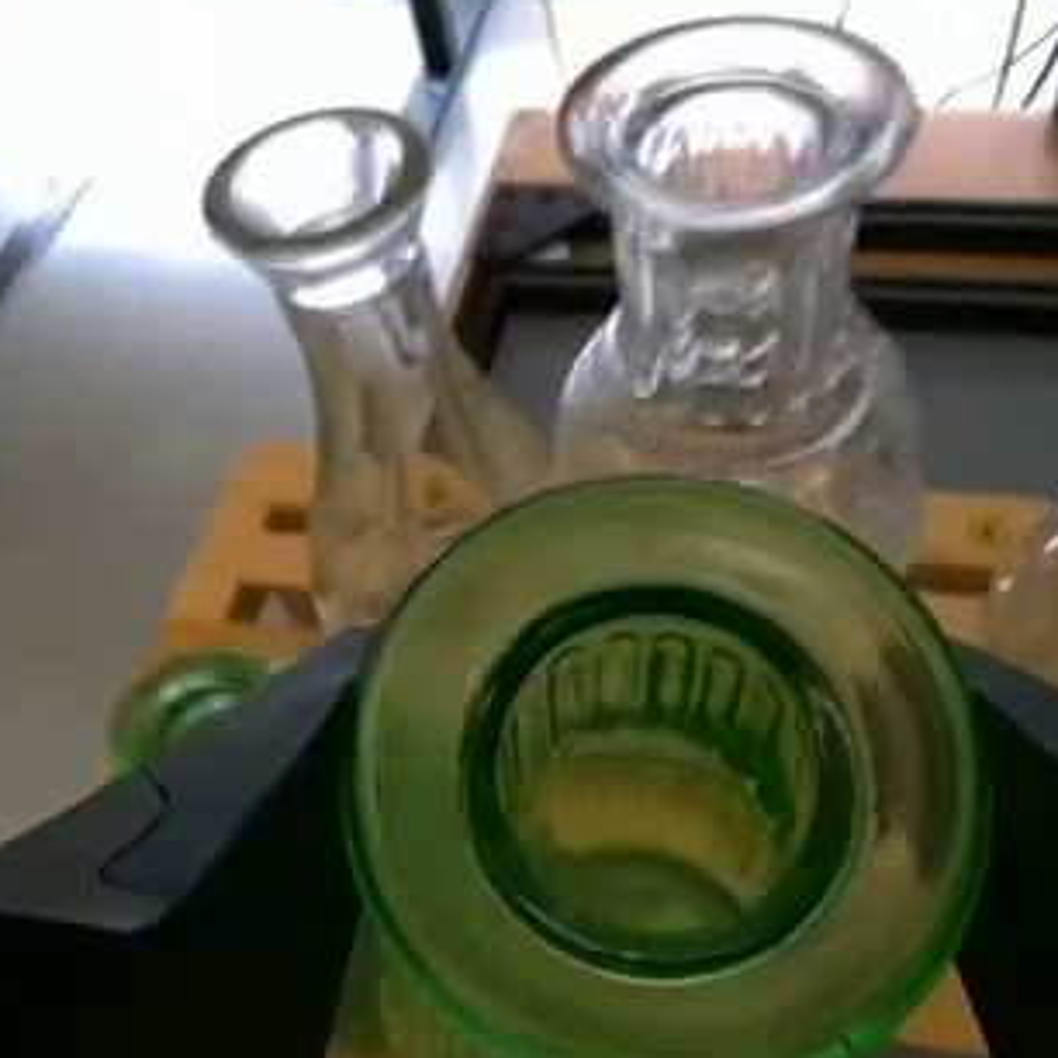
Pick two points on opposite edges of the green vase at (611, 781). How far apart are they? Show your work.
Physical size ≈ 4.7 cm
Endpoints: (350, 781), (980, 781)
Size in pixels = 980 − 350 = 630 px
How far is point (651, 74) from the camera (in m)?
0.163
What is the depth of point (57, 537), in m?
1.661
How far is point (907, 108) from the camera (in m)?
0.151
